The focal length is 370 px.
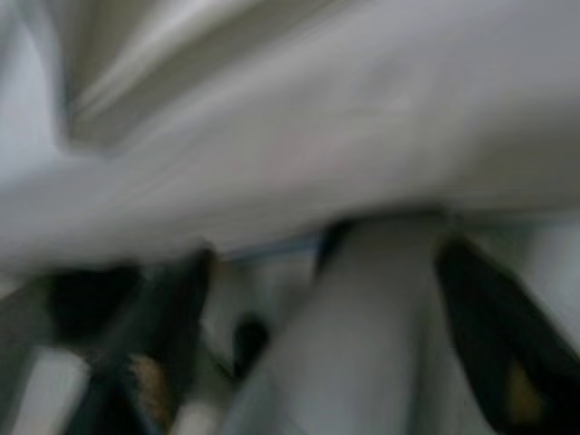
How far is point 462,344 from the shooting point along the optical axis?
0.084 meters

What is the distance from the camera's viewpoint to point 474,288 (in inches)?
3.20

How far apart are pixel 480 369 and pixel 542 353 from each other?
0.048 feet

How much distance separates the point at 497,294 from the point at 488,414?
2.3 cm

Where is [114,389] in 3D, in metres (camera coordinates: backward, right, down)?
(-0.061, -0.029, 0.029)

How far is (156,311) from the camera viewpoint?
73 millimetres

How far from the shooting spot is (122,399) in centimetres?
6.1

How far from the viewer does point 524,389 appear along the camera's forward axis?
66 mm

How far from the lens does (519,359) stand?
6.7cm

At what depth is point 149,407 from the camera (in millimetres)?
63

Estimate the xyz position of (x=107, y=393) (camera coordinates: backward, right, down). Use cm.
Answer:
(-6.0, -3.0, 3.0)

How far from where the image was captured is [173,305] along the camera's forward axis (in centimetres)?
7.6

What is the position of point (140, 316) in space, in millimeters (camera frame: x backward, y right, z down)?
(-73, -30, 21)

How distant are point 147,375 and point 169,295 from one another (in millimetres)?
18

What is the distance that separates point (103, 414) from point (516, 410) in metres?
0.071

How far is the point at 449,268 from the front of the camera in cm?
9.2
